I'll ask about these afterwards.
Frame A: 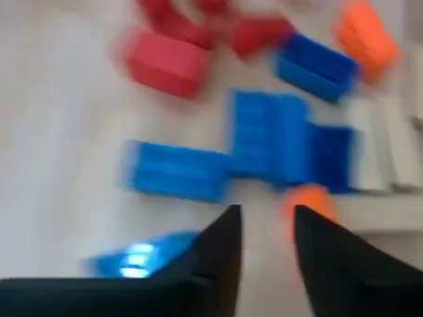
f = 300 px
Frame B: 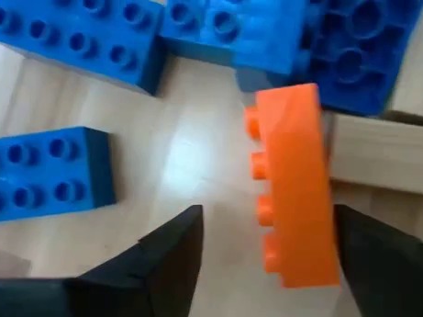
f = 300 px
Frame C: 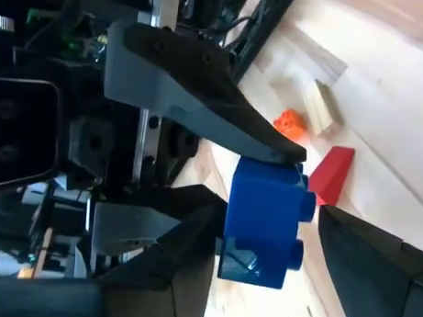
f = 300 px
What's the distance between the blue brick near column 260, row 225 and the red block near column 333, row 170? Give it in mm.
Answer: around 212 mm
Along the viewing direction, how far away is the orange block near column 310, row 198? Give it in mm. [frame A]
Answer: around 187 mm
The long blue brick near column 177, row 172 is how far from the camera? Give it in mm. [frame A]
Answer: around 192 mm
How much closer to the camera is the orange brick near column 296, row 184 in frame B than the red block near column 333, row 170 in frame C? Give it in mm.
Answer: 195 mm
